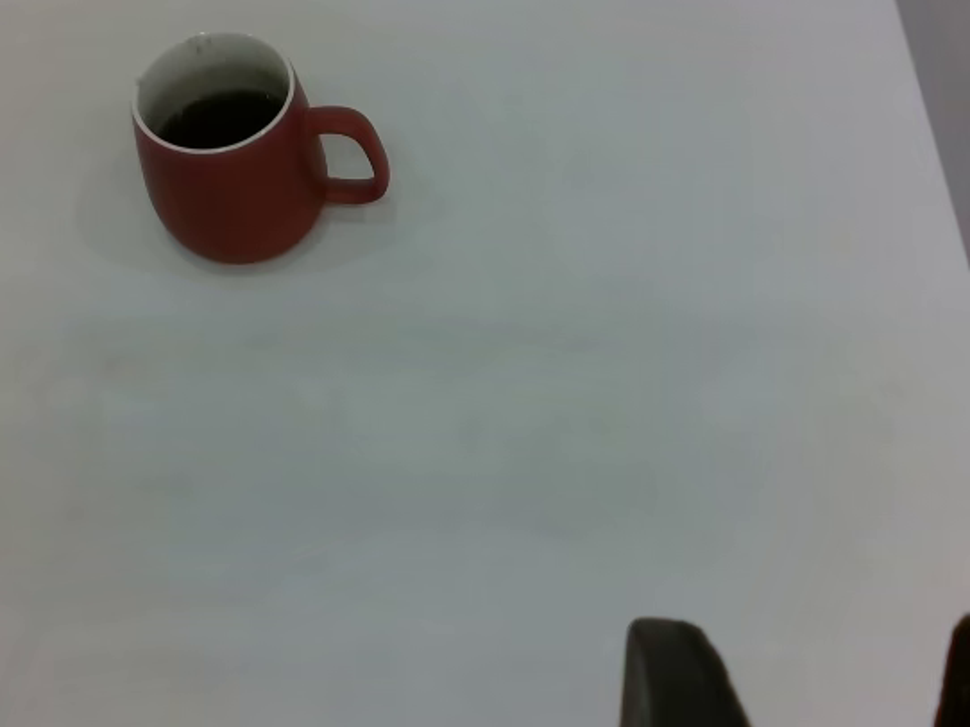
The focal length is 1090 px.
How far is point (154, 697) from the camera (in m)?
0.423
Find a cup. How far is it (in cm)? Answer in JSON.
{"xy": [244, 199], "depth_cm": 48.7}
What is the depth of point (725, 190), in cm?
53.7
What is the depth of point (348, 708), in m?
0.419
